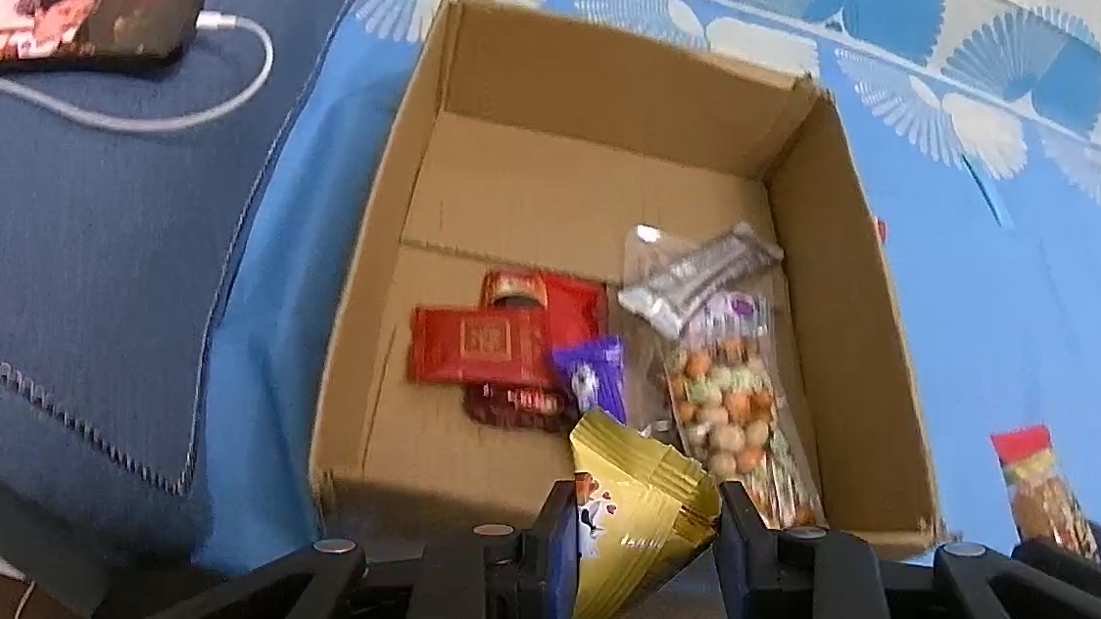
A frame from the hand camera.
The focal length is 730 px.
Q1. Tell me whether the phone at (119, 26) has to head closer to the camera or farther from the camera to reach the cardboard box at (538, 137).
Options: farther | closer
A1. farther

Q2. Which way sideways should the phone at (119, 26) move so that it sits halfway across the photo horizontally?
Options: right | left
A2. right

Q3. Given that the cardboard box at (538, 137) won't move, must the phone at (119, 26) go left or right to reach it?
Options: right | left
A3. right

